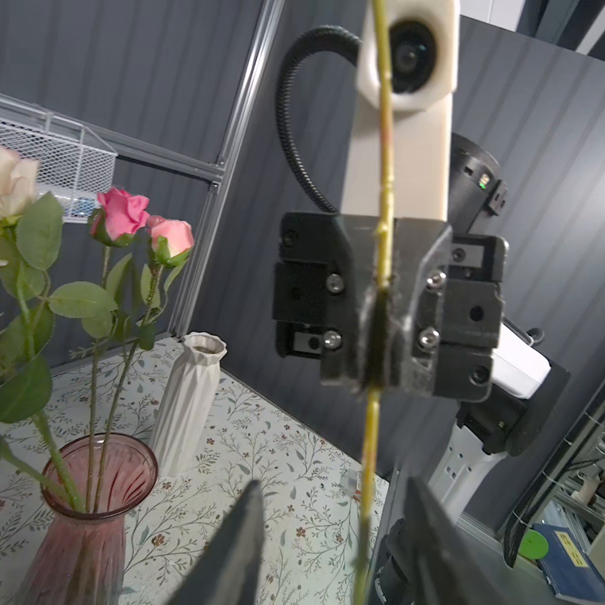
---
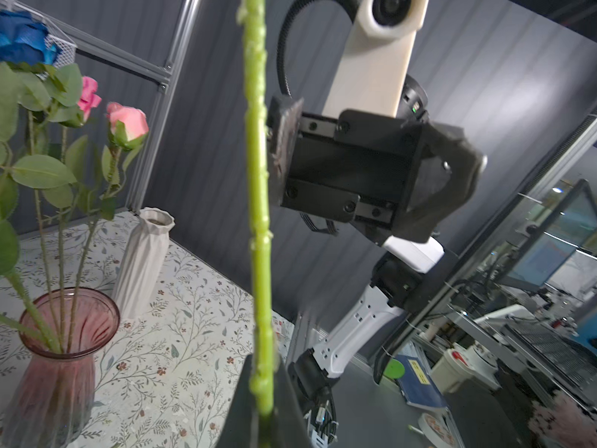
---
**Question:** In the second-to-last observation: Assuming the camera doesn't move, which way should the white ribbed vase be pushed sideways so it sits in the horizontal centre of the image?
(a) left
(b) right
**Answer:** b

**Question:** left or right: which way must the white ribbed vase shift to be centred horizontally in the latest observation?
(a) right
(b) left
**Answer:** a

